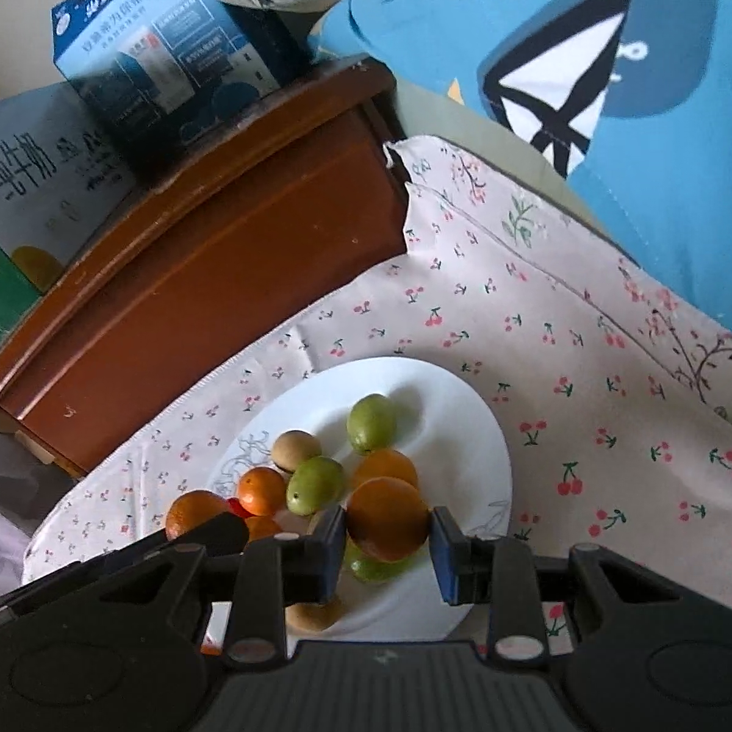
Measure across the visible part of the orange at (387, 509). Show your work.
Actual size ≈ 2.6 cm
Opposite edges: (387, 477), (387, 562)
Size in pixels = 562 - 477 = 85 px
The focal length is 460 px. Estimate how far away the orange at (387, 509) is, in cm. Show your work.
Distance = focal length × actual size / size in pixels = 460 × 2.6 / 85 = 14.1 cm
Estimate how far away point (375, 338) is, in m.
0.330
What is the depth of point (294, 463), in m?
0.261
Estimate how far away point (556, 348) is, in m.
0.243
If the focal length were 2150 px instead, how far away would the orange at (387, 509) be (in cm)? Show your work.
Distance = focal length × actual size / size in pixels = 2150 × 2.6 / 85 = 65.8 cm
